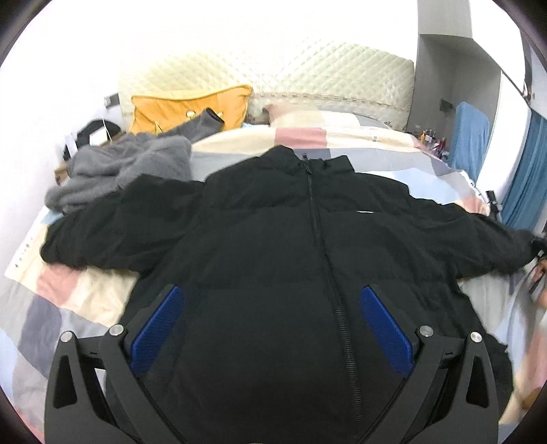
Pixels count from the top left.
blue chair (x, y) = not in frame
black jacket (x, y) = (291, 273)
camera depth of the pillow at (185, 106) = 81.7 centimeters
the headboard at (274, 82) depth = 88.0 centimeters
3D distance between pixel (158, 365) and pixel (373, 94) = 132.9 centimeters
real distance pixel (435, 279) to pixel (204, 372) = 34.2 centimeters
